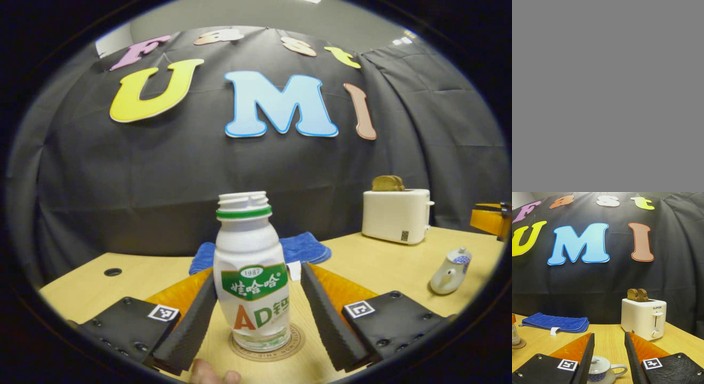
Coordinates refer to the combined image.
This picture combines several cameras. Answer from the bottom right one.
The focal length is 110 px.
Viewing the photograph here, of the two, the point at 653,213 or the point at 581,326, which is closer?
the point at 581,326

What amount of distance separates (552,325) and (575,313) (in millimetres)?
157

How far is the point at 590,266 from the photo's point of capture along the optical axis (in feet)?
1.777

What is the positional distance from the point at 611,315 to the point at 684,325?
1.454ft

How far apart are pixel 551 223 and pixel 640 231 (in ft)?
2.006

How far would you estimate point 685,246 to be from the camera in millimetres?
502

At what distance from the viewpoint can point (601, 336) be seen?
38.8cm

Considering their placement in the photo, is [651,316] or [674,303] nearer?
[651,316]

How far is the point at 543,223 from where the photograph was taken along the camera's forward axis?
1.688 feet

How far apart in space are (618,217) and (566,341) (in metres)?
0.839

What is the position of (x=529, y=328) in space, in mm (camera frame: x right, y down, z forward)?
(-383, 226, 384)

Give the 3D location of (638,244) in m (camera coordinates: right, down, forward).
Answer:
(0.184, -0.295, 0.569)

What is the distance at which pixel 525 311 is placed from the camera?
1.737 ft

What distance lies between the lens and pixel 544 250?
51.7 cm

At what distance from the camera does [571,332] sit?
1.360ft

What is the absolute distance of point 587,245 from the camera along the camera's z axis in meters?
0.538

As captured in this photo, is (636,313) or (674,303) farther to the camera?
(674,303)
